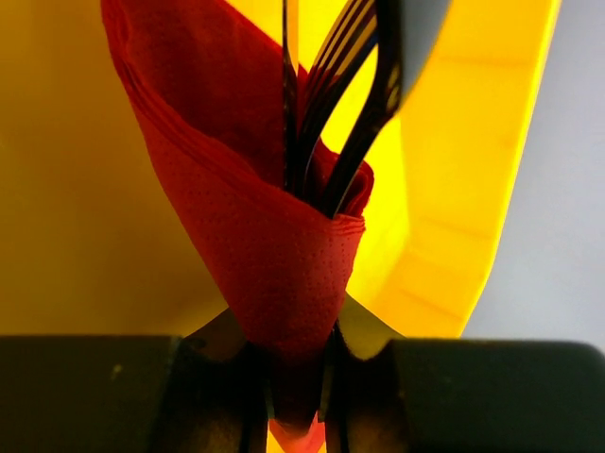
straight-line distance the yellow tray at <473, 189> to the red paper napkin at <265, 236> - 16.8 cm
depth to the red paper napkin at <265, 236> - 6.6 cm
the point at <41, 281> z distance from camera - 8.5 cm
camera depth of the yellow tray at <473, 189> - 20.0 cm
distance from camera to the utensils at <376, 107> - 6.0 cm
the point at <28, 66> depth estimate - 7.1 cm
